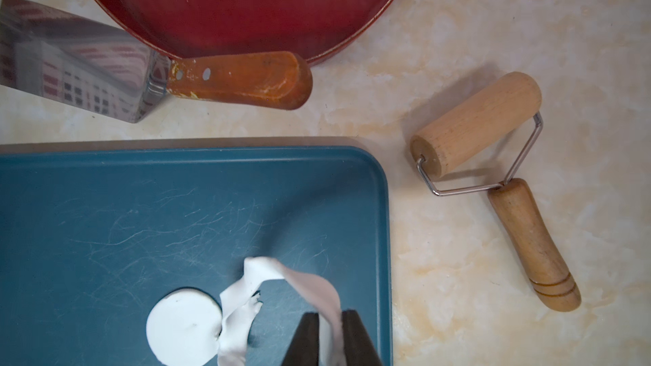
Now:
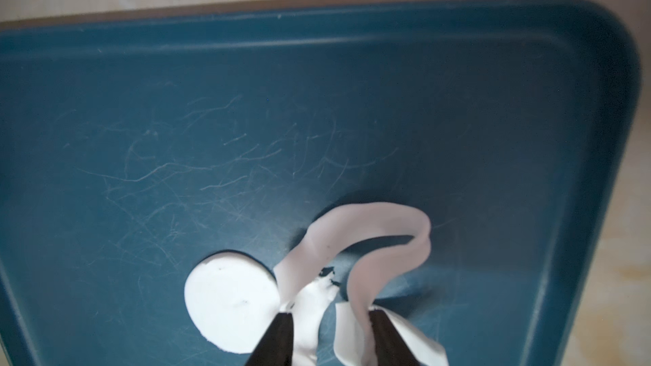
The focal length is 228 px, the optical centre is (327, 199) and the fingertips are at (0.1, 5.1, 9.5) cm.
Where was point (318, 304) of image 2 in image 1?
[247, 317]
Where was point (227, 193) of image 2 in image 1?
[185, 246]
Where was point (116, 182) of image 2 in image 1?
[100, 246]
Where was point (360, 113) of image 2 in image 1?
[268, 195]
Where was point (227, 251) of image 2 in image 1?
[183, 288]
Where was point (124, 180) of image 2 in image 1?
[106, 244]
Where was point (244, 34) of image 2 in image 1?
[201, 156]
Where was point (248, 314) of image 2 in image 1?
[196, 334]
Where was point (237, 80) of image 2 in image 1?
[195, 179]
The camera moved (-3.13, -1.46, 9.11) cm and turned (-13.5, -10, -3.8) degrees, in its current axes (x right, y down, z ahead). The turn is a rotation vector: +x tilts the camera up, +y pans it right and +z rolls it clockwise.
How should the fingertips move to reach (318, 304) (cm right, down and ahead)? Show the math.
Same point in image 1: (247, 317)
Lens distortion: small
Corrected for the turn = (247, 317) rotated by (13.5, 10, 3.8) degrees = (289, 248)
Parallax in y = 248 − 304 = -56 px
Pixels from centre = 248 − 199 = 49 px
Depth = (focal length × move down − pixels from centre × move ahead) / parallax = (228 × (-1.46) − 49 × 9.11) / (-56) = (-332.88 − 446.39) / (-56) = -779.27 / (-56) = 13.9 cm
Right of the camera ≈ -0.6 cm
Down from the camera ≈ 6.0 cm
From the fingertips = (right, down, depth) − fingertips = (-0.6, 6.0, 13.9) − (0.1, 5.1, 9.5) = (-0.7, 0.9, 4.4) cm
If I closed now, would that point be between the fingertips? no
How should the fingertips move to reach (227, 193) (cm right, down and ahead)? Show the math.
Same point in image 1: (185, 246)
Lens distortion: small, but non-square pixels can throw off triangulation
Estimated depth ≈ 12.8 cm
Right of the camera = (x − centre x) × depth / focal length = (227 − 327) × 12.8 / 228 = -5.6 cm
Down from the camera = (y − centre y) × depth / focal length = (193 − 199) × 12.8 / 228 = -0.3 cm
From the fingertips = (right, down, depth) − fingertips = (-5.6, -0.3, 12.8) − (0.1, 5.1, 9.5) = (-5.7, -5.4, 3.3) cm
If I closed now, would that point be between the fingertips? no
